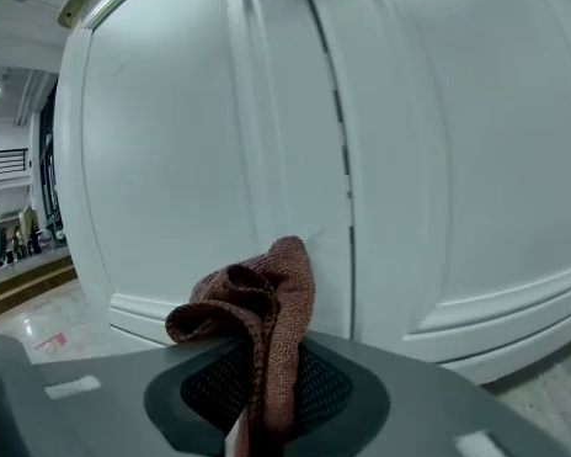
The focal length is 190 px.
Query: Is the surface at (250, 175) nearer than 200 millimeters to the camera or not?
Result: yes
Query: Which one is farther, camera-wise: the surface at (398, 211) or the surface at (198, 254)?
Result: The surface at (198, 254) is further away.
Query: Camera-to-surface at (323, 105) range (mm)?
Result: That's 77 millimeters.
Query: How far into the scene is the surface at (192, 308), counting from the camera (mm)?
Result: The surface at (192, 308) sits about 82 millimeters away.
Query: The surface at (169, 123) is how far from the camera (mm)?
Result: Maybe 98 millimeters.
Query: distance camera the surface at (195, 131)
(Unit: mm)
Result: Somewhere near 95 millimeters.
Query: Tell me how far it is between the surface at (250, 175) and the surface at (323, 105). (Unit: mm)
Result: Roughly 49 millimeters in a straight line.
